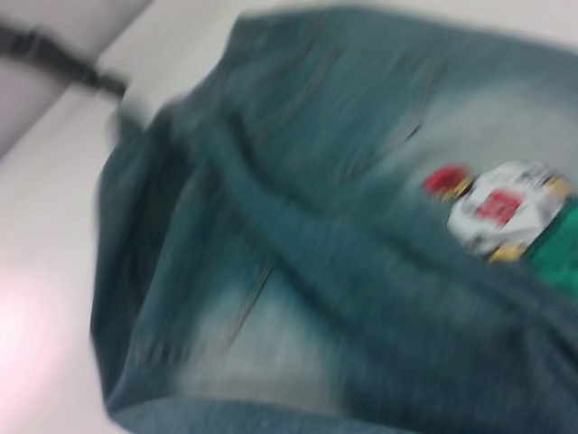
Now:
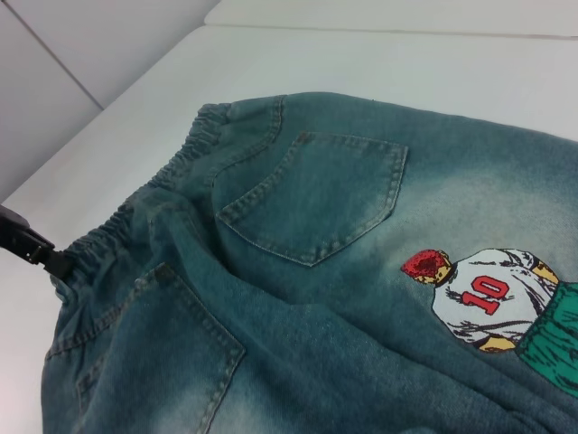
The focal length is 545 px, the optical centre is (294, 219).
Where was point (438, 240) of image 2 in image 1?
[460, 157]
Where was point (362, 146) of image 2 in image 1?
[393, 61]
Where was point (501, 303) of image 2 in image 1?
[514, 215]
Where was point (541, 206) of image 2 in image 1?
[562, 123]
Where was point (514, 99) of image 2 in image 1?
[547, 11]
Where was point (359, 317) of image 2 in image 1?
[381, 229]
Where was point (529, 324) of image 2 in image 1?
[535, 236]
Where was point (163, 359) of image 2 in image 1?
[206, 264]
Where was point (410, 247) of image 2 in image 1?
[433, 163]
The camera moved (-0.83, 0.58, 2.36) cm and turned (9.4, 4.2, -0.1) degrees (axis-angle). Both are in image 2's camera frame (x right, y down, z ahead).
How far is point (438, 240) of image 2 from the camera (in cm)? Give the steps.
Match in image 1: (460, 157)
Lens distortion: small
Corrected for the turn = (460, 157) rotated by (-9.4, -4.2, 0.1) degrees = (416, 247)
Disparity in x = 416 − 438 = -22 px
Pixels from centre = 416 − 294 = 122 px
Depth = (focal length × move right − pixels from centre × move ahead) ÷ disparity = (545 × (-0.83) − 122 × 2.36) ÷ (-22) = (-452.35 − 287.92) ÷ (-22) = -740.27 ÷ (-22) = 33.6 cm
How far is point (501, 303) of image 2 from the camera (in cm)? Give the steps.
Match in image 1: (514, 215)
Lens distortion: small
Corrected for the turn = (514, 215) rotated by (-9.4, -4.2, 0.1) degrees = (471, 304)
Disparity in x = 471 − 501 = -30 px
Pixels from centre = 471 − 294 = 177 px
Depth = (focal length × move right − pixels from centre × move ahead) ÷ disparity = (545 × (-0.83) − 177 × 2.36) ÷ (-30) = (-452.35 − 417.72) ÷ (-30) = -870.07 ÷ (-30) = 29.0 cm
